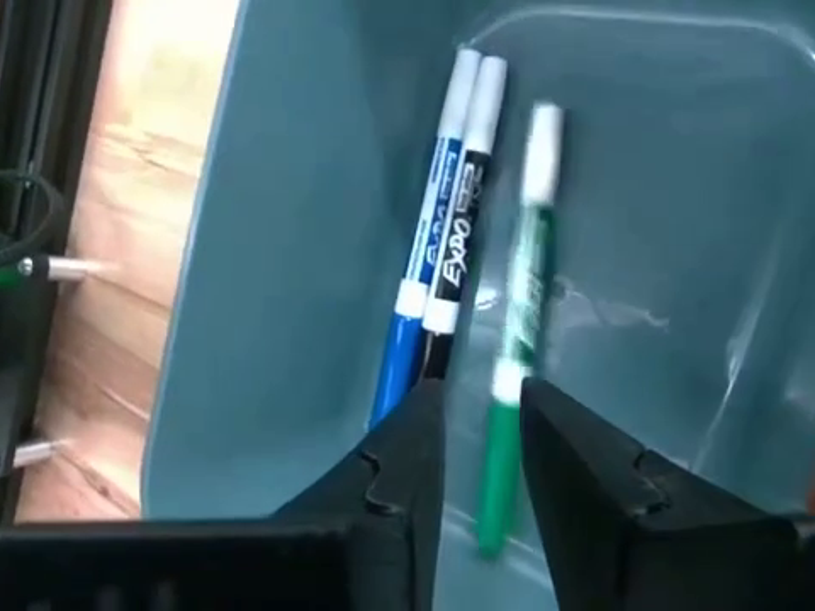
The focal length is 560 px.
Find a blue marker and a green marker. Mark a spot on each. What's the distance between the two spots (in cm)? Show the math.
Blue marker: at (428, 223), depth ≈ 18.1 cm
Green marker: at (525, 289), depth ≈ 17.4 cm
Difference across the image ≈ 3.7 cm
Depth difference = 18.1 − 17.4 = 0.7 cm
Total distance = √(difference across the image² + depth difference²) = √(3.7² + 0.7²) = 3.8 cm
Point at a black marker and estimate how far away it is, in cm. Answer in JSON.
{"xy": [467, 223], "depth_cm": 17.9}
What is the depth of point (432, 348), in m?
0.184
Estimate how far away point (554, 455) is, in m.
0.083
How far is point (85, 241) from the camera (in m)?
0.289
